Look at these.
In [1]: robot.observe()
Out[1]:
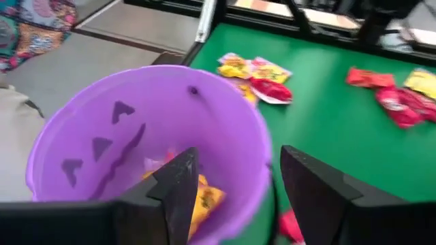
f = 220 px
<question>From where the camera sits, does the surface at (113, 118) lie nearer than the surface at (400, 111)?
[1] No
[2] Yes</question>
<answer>2</answer>
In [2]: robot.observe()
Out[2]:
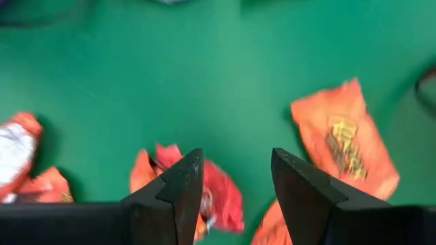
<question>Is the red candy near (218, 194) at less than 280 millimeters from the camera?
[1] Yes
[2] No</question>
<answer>1</answer>
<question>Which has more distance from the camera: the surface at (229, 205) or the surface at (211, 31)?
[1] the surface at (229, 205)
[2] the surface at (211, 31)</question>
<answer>2</answer>
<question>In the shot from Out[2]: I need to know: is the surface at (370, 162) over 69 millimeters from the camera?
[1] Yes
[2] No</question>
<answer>1</answer>
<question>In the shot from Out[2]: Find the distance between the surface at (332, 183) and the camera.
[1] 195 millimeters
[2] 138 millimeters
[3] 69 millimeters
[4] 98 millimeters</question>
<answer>3</answer>
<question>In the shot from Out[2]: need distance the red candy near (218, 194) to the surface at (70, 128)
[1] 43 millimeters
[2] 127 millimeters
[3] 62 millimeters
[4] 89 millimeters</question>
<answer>2</answer>
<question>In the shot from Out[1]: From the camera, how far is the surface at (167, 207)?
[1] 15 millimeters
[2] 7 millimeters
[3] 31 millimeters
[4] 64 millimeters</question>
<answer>4</answer>
